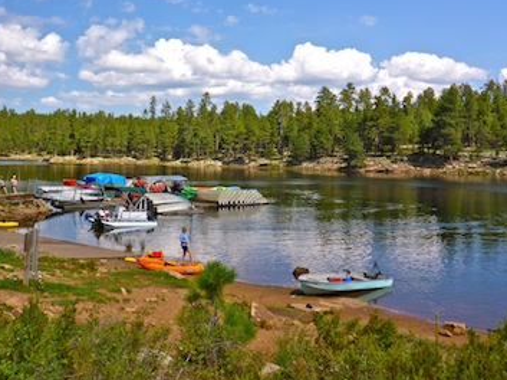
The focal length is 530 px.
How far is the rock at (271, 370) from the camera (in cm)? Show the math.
Edge pixels: (260, 374), (280, 367)
Real size ≈ 37.8 cm
Size in pixels = sqrt((280 - 260)^2 + (374 - 367)^2) = 21 px
Depth = focal length * real size / size in pixels = 530 * 37.8 / 21 = 954.0 cm
